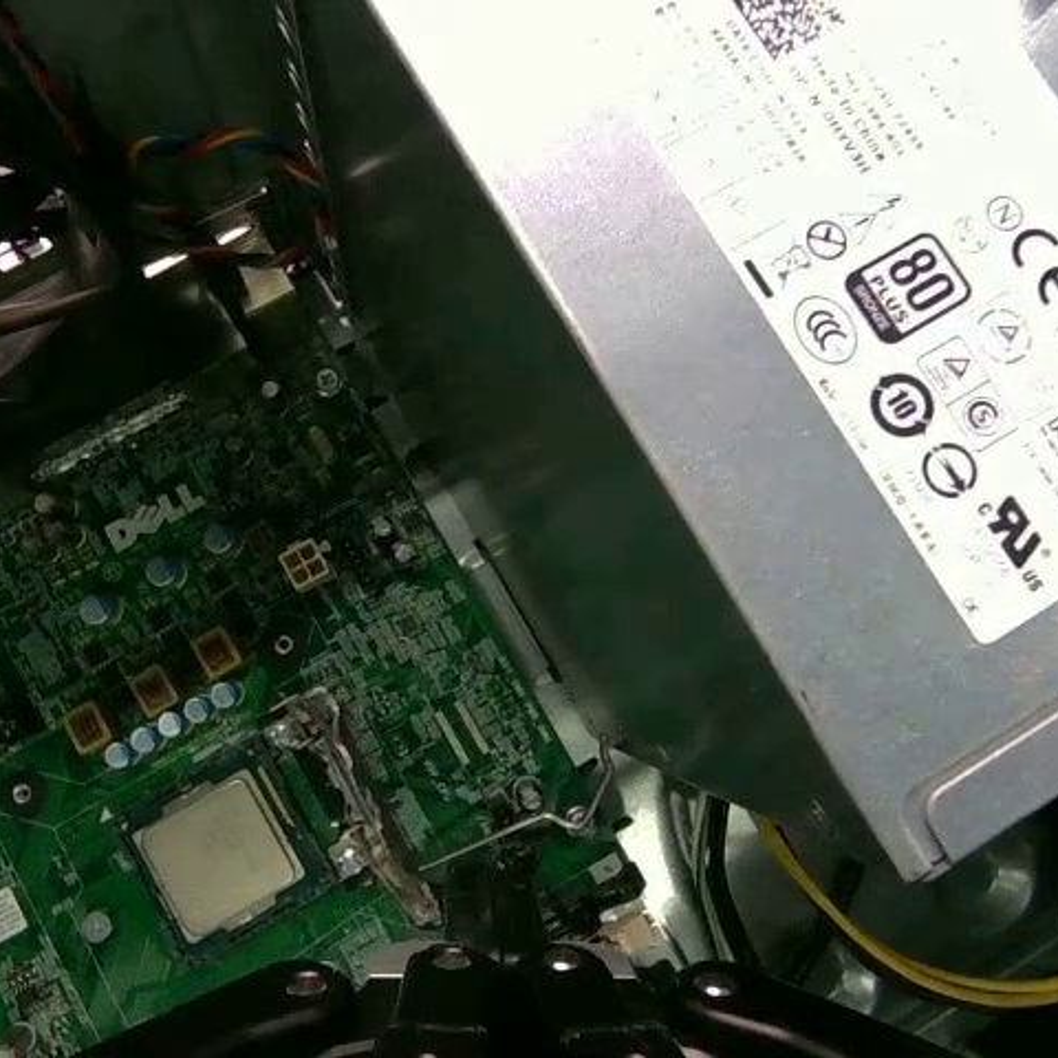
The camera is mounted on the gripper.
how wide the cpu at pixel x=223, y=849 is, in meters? 0.034 meters
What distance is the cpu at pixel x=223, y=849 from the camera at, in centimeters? 21.3 centimeters
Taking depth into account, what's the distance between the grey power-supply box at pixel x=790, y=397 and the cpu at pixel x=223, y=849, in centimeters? 17.6 centimeters
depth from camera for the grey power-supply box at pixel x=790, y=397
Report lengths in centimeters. 9.1 centimeters
